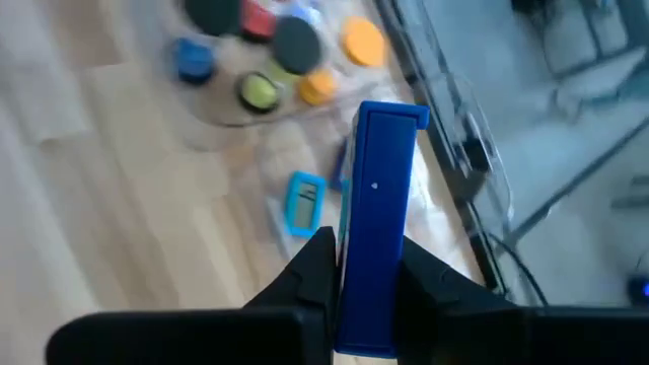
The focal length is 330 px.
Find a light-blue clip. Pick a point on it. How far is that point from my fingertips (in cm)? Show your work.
Where the fingertips would meet: at (362, 238), depth: about 10.9 cm
Light-blue clip: at (302, 204), depth: about 33.0 cm
Forward = object depth - fingertip depth = 33.0 - 10.9 = 22.1 cm
Right of the fingertips: about -3.9 cm
Down from the fingertips: about 0.3 cm
Distance = sqrt(forward^2 + right^2 + down^2) = sqrt(22.1^2 + (-3.9)^2 + 0.3^2) = 22.4 cm
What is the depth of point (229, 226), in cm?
30.5
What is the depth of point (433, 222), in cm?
44.5
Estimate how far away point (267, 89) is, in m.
0.345
